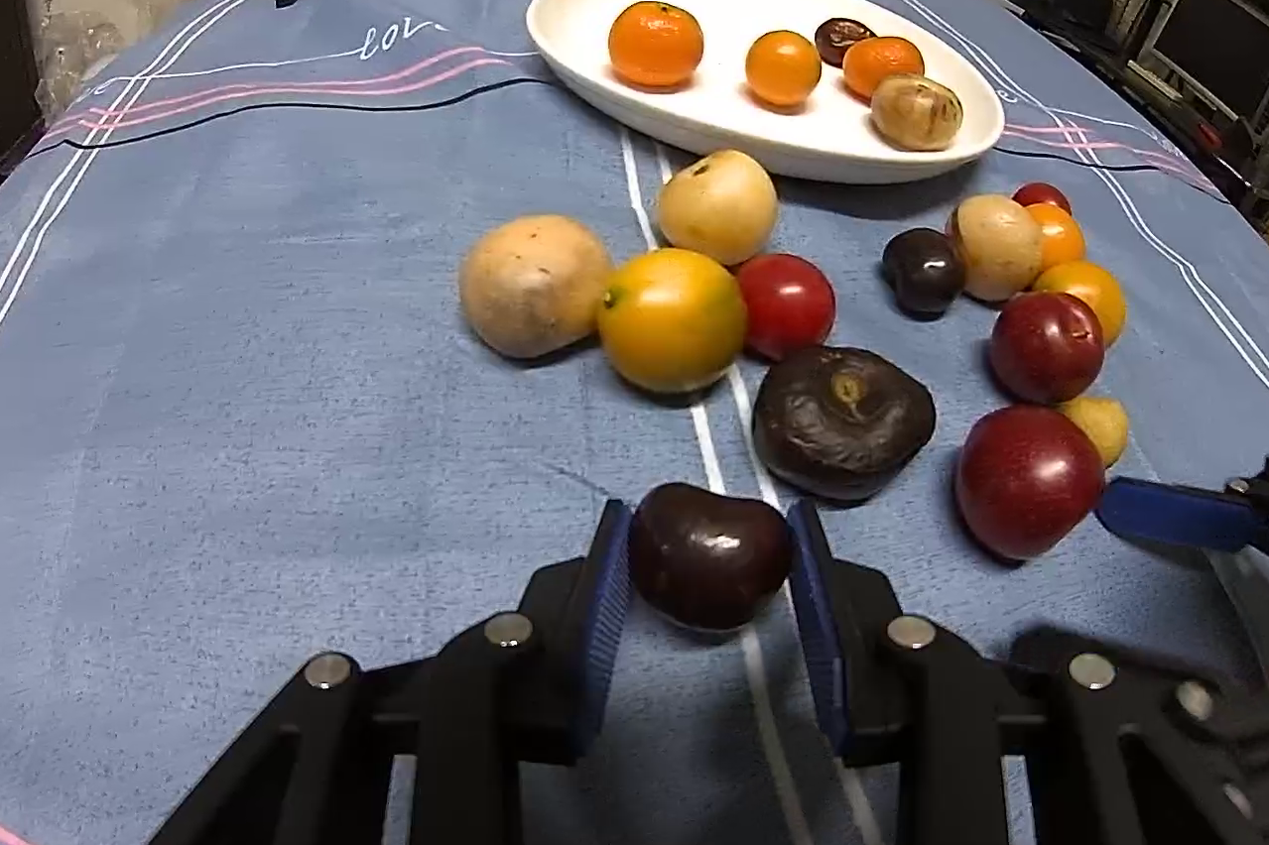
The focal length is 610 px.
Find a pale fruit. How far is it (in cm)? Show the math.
Position in the image: (719, 203)
Opposite edges: (669, 241), (771, 181)
Span in pixels = sqrt((771 - 669)^2 + (241 - 181)^2) = 118 px
Real span: about 3.8 cm
Depth = focal length * real span / span in pixels = 610 * 3.8 / 118 = 19.6 cm
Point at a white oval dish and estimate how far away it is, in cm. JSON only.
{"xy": [803, 154], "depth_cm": 21.0}
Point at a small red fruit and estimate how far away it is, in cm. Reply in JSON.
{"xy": [792, 306], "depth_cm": 16.8}
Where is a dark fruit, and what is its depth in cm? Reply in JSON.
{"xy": [708, 556], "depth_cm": 10.6}
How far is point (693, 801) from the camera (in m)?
0.099
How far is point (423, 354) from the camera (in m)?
0.160
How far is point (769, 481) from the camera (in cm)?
15.6
